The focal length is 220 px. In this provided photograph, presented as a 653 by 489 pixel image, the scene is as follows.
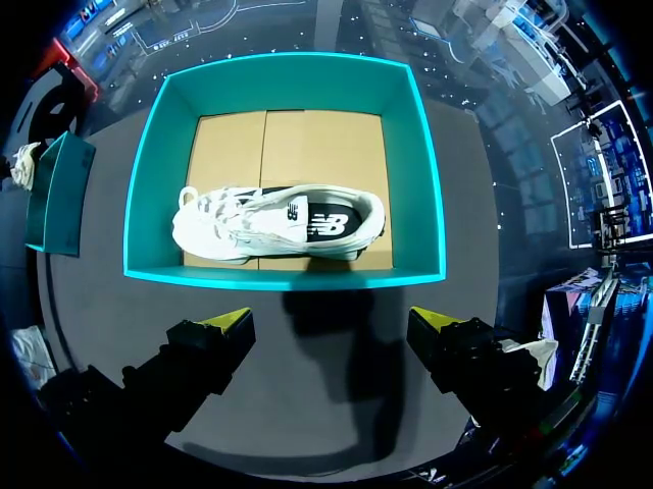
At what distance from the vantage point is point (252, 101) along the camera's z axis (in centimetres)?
30.5

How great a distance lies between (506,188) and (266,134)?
1.72m

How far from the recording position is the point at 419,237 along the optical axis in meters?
0.25

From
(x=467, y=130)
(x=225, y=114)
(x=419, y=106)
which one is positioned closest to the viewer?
(x=419, y=106)

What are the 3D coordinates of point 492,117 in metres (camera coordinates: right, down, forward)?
(1.161, -0.848, 1.061)

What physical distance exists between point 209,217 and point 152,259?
0.370 ft

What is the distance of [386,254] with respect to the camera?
0.34 meters

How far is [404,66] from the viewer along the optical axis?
22.8 cm

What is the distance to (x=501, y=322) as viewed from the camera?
1.14m

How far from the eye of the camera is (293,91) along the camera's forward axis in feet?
0.95

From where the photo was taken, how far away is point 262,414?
0.952 ft

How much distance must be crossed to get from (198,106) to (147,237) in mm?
251

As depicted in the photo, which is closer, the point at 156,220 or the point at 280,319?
the point at 156,220

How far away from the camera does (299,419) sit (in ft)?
0.97

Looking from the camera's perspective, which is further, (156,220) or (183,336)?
(156,220)

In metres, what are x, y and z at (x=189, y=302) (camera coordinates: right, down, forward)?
(-0.243, 0.115, 0.300)

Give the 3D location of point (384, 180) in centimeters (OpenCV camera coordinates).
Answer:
(8.9, -9.1, 34.9)

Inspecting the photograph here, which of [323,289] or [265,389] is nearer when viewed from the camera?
[323,289]

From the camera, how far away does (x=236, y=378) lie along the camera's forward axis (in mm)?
295

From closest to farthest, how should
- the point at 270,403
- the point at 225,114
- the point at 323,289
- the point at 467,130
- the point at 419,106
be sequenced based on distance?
the point at 323,289 < the point at 419,106 < the point at 270,403 < the point at 225,114 < the point at 467,130

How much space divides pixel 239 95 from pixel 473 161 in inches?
19.25

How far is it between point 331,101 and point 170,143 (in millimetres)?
276

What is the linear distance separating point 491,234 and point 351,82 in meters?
0.41
